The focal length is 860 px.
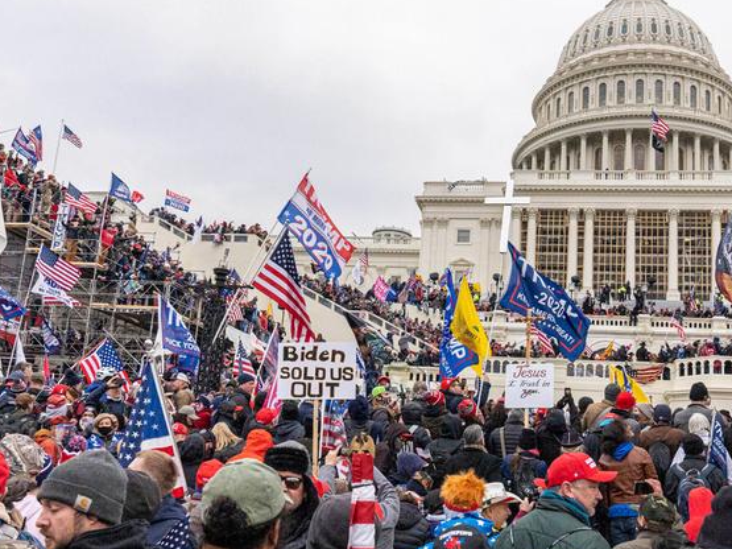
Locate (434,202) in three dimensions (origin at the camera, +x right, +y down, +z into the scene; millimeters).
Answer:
(4995, -5198, 61626)

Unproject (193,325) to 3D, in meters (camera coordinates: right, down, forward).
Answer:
(-6.36, 1.89, 32.50)

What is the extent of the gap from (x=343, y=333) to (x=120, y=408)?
24.8m

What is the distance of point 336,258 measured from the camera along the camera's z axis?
12742mm

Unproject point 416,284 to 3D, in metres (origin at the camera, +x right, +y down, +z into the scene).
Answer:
(2.85, 0.55, 48.00)

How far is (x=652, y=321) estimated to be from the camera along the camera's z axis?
1564 inches

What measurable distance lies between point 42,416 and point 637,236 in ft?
176

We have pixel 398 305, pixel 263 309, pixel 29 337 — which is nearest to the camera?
pixel 29 337

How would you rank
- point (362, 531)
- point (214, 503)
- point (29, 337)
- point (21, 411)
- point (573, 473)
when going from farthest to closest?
point (29, 337) > point (21, 411) > point (573, 473) > point (362, 531) > point (214, 503)

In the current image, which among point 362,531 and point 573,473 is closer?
point 362,531

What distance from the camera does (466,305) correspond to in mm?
13448

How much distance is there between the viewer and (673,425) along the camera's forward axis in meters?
7.92

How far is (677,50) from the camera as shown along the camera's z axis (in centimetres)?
7660

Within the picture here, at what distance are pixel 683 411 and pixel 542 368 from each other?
3.55 meters

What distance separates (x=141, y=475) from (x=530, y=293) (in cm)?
1110

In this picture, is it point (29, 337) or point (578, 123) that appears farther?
point (578, 123)

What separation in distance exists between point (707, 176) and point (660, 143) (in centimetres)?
422

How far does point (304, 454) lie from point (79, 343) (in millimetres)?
26870

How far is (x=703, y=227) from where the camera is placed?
57166 millimetres

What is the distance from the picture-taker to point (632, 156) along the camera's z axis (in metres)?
70.3

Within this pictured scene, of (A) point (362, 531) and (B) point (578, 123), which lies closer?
(A) point (362, 531)

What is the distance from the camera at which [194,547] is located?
172 inches

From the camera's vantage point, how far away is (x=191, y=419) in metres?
9.08
